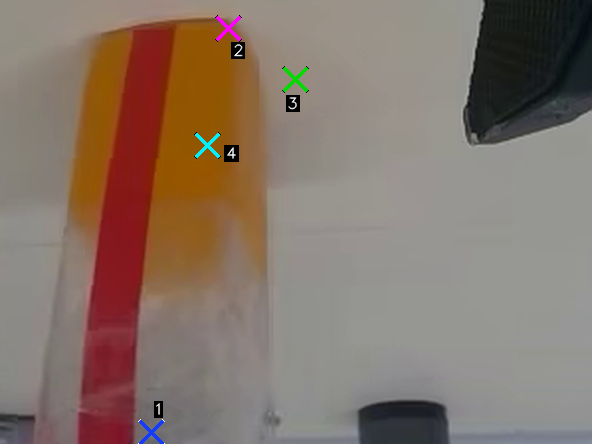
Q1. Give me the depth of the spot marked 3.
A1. approximately 22.8 centimetres

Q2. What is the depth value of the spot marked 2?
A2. approximately 20.4 centimetres

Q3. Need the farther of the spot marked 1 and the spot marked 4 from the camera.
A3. the spot marked 4

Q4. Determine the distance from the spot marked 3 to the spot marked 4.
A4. approximately 5.1 centimetres

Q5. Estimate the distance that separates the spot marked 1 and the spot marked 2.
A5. approximately 10.4 centimetres

